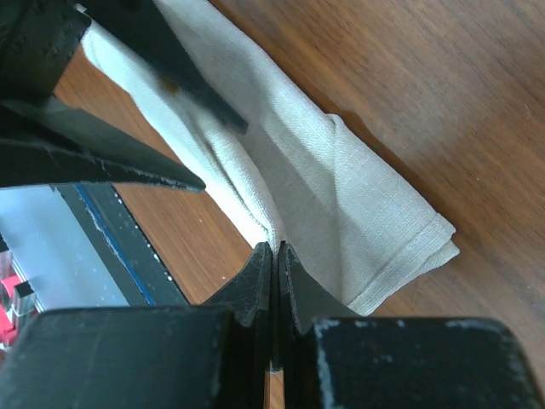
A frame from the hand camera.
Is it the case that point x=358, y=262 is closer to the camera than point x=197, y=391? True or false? false
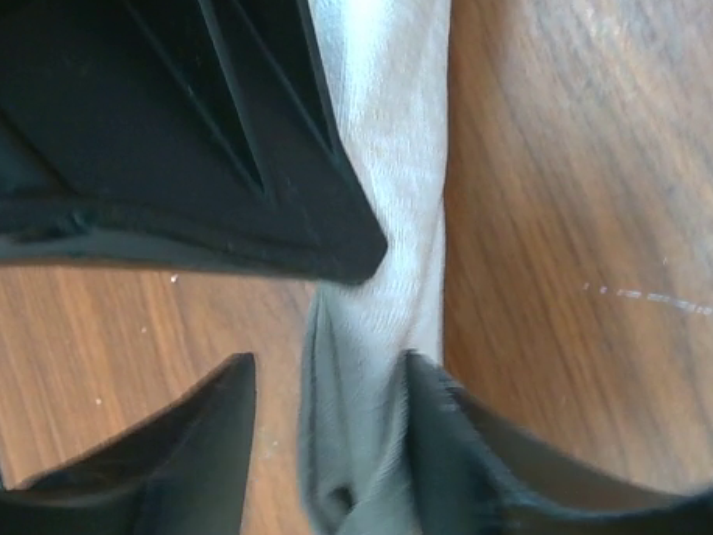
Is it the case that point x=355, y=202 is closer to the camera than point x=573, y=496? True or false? false
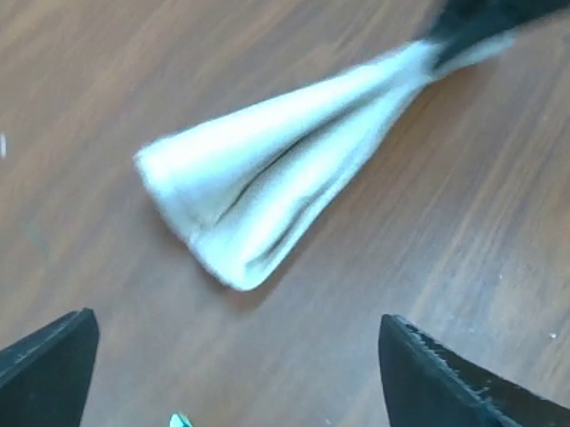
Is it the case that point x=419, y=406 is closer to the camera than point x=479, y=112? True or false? true
